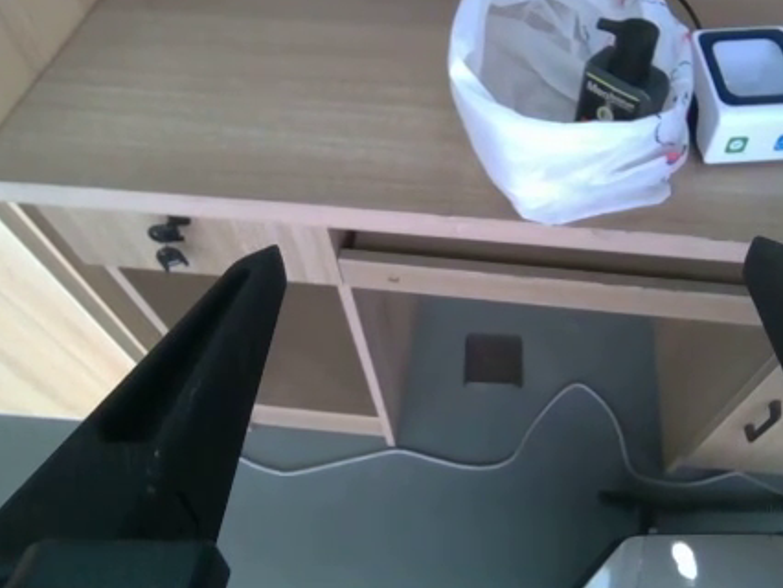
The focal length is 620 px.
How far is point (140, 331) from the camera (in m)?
0.805
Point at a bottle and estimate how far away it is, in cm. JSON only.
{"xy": [625, 83], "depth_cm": 45.2}
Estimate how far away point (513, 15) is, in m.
0.638
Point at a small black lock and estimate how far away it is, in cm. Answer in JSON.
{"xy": [171, 258], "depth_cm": 58.4}
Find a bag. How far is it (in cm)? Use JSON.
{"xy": [572, 169], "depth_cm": 43.6}
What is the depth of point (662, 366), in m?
1.139
